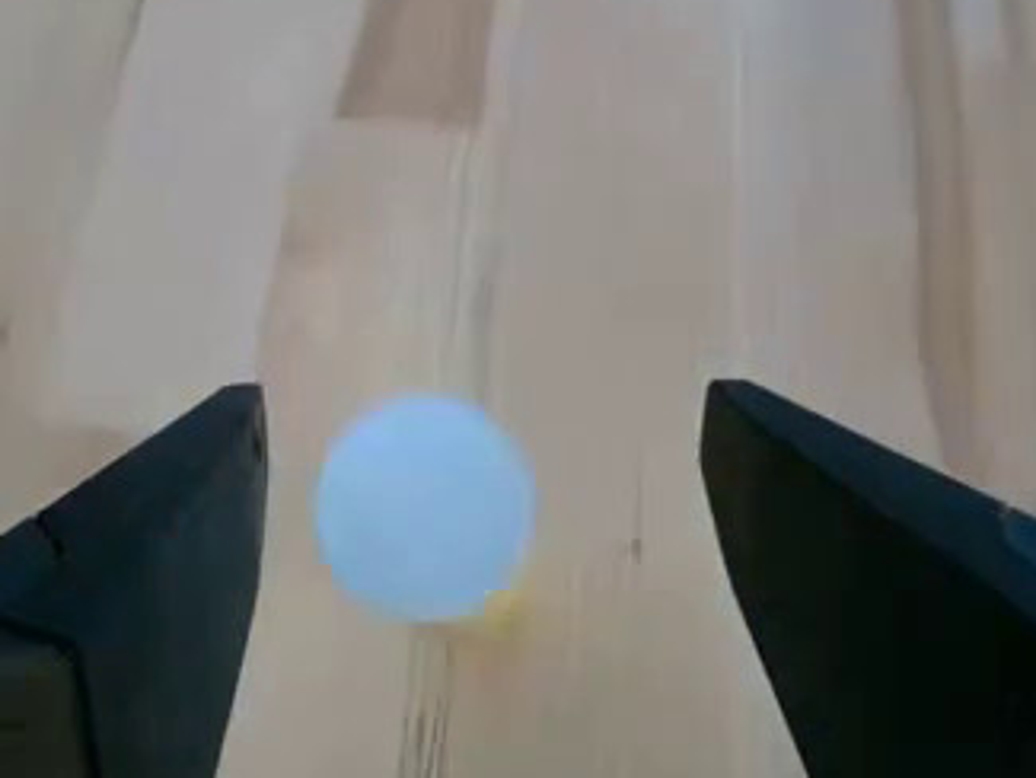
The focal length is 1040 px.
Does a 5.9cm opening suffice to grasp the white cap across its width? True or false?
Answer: True
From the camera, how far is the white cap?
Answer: It's about 12.5cm away.
